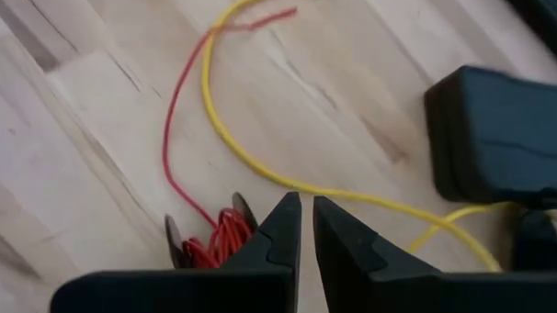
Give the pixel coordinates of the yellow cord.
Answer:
[259,168]

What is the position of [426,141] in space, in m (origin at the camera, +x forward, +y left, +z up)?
(0.218, -0.109, 0.011)

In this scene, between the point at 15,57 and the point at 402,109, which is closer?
the point at 15,57

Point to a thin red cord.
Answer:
(168, 126)

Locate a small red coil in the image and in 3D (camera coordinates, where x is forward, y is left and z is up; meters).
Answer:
(218, 241), at (0.143, 0.029, -0.041)

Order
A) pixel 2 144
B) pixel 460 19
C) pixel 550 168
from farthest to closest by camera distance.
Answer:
pixel 460 19 > pixel 550 168 > pixel 2 144

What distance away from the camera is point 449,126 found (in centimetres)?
20.7

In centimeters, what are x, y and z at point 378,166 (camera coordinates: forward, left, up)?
(20.3, -6.8, -0.7)

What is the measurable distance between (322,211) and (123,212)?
11.9 cm

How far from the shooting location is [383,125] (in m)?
0.212

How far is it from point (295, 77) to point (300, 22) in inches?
1.81

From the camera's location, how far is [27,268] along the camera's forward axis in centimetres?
14.2

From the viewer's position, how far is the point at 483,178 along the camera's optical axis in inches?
7.11

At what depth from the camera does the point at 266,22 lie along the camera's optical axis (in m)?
0.210

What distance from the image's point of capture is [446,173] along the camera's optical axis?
0.204 metres

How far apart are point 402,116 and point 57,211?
223 mm

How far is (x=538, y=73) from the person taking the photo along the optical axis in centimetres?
26.7

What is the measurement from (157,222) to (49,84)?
9.9 centimetres

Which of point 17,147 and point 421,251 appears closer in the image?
point 17,147

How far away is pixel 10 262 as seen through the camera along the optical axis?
0.141m
